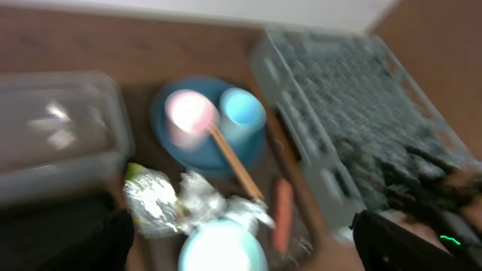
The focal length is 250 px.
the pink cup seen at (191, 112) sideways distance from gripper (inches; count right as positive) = -3
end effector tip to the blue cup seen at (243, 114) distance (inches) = 15
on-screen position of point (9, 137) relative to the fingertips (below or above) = above
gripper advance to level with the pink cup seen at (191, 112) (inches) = 12
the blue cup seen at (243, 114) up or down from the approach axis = down
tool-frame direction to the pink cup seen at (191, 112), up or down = down
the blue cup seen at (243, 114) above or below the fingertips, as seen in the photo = above
